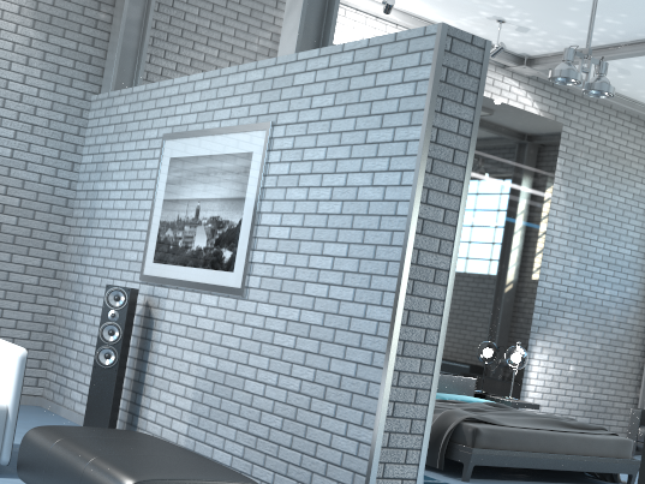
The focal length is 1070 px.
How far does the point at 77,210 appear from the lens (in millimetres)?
8655

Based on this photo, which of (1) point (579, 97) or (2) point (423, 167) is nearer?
(2) point (423, 167)

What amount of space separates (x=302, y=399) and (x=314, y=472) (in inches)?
15.7

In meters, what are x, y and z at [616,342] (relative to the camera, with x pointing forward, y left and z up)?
(12.16, -3.44, -1.17)

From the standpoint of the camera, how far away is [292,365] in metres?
5.58

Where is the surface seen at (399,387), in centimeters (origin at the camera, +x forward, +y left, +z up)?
(492, -36, -68)

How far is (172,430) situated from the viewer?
6.63 metres

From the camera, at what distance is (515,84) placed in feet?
36.7

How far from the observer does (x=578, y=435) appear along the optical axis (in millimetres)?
8489

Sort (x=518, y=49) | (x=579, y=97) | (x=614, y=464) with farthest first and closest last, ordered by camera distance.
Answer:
(x=579, y=97), (x=518, y=49), (x=614, y=464)

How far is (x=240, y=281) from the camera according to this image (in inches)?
243

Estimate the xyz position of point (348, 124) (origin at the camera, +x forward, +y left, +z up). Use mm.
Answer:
(5521, -139, 601)

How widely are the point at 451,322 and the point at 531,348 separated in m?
1.33

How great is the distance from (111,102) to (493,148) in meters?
4.14

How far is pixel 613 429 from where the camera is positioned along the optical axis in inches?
480

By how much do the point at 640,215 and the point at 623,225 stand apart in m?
0.31

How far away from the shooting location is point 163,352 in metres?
6.91

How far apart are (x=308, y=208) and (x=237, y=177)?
853 millimetres

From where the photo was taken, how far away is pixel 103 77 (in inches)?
344

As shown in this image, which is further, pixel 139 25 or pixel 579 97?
pixel 579 97

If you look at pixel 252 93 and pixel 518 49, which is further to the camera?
pixel 518 49

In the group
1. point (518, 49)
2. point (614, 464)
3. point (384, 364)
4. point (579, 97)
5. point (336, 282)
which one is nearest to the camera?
point (384, 364)

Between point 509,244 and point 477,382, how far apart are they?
4.86ft
